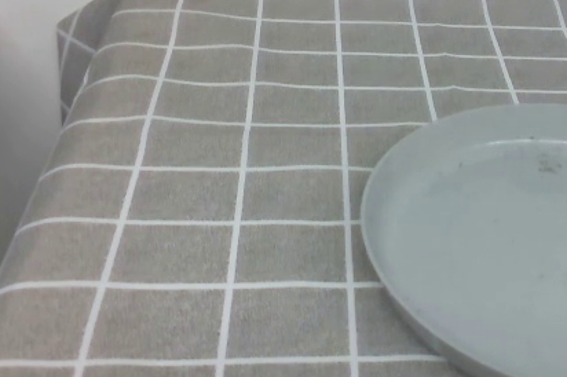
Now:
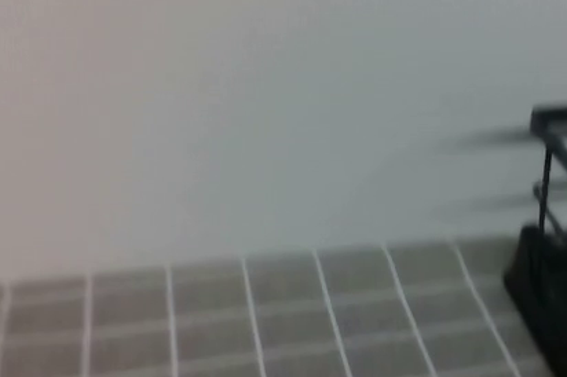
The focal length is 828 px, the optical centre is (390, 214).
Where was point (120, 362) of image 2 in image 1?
[289, 41]
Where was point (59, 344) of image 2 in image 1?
[233, 22]
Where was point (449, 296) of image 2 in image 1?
out of view
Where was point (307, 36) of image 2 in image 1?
out of view
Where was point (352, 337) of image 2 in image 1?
[513, 55]
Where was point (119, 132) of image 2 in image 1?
out of view
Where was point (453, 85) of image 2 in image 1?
out of view
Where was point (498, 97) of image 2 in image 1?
out of view
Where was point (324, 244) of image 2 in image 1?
out of view
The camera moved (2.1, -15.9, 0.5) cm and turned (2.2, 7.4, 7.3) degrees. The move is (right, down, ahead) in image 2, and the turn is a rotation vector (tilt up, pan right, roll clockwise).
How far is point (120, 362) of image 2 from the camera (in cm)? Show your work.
Match in image 1: (289, 41)
Lens distortion: small
Without the rotation = (289, 41) rotated by (-2.2, -7.4, -7.3) degrees = (160, 91)
Parallax in y = 91 - 362 = -271 px
Pixels from centre = 91 - 214 = -123 px
Depth = (focal length * move down - pixels from centre * move ahead) / parallax = (828 * (-15.9) - (-123) * 0.5) / (-271) = (-13165.2 - (-61.5)) / (-271) = -13103.7 / (-271) = 48.4 cm
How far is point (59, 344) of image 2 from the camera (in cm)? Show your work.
Match in image 1: (233, 22)
Lens distortion: small
Without the rotation = (233, 22) rotated by (-2.2, -7.4, -7.3) degrees = (99, 78)
Parallax in y = 78 - 344 = -266 px
Pixels from centre = 78 - 214 = -136 px
Depth = (focal length * move down - pixels from centre * move ahead) / parallax = (828 * (-15.9) - (-136) * 0.5) / (-266) = (-13165.2 - (-68)) / (-266) = -13097.2 / (-266) = 49.2 cm
